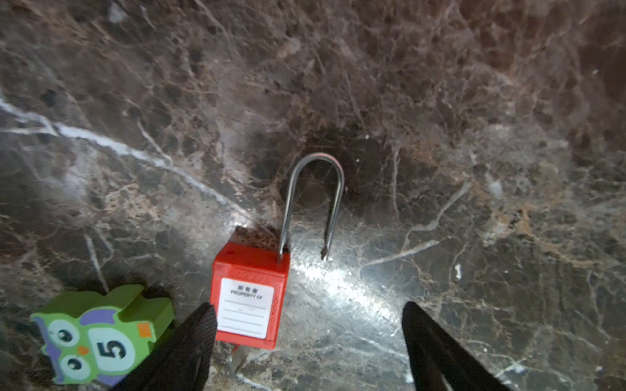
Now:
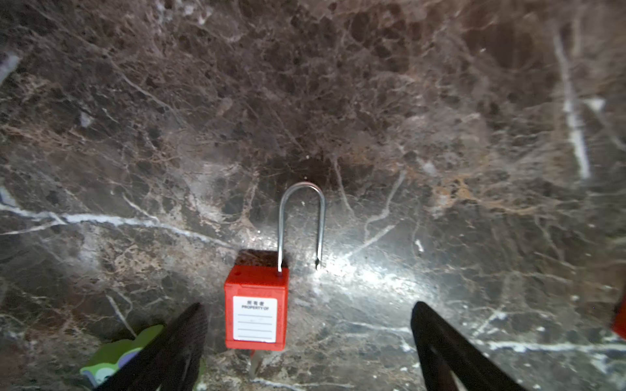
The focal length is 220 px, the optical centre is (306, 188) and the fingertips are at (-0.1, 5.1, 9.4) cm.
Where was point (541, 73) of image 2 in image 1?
out of view
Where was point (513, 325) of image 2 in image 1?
[528, 381]
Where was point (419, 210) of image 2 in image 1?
[470, 232]
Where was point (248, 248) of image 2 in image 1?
[268, 223]
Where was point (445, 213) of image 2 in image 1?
[497, 243]
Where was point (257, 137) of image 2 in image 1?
[317, 97]
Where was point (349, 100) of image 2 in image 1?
[433, 85]
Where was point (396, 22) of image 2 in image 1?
[513, 10]
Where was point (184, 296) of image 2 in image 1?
[178, 259]
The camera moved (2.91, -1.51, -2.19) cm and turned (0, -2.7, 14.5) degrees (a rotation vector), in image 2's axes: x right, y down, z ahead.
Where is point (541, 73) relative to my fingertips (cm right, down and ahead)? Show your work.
In image 1: out of view, so can't triangulate
Estimated depth ≈ 12.4 cm
Right of the camera ≈ 13.3 cm
Down from the camera ≈ -6.1 cm
Offset = (right, down, depth) - fingertips = (13.3, -6.1, 12.4) - (-0.1, 5.1, 9.4) = (13.4, -11.2, 3.0) cm
Between the fingers? no
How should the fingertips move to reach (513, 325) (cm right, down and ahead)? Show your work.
In image 1: (528, 381)
Lens distortion: small
Without the rotation = (528, 381) rotated by (0, 2.7, -14.5) degrees = (595, 325)
Shift in x = 595 - 513 = 82 px
Pixels from centre = 595 - 306 = 289 px
Depth = (focal length * move right - pixels from centre * move ahead) / shift = (220 * 2.91 - 289 * (-2.19)) / 82 = (640.2 - (-632.91)) / 82 = 1273.11 / 82 = 15.5 cm
Right of the camera ≈ 14.7 cm
Down from the camera ≈ 9.0 cm
Offset = (right, down, depth) - fingertips = (14.7, 9.0, 15.5) - (-0.1, 5.1, 9.4) = (14.8, 3.9, 6.1) cm
Between the fingers? no
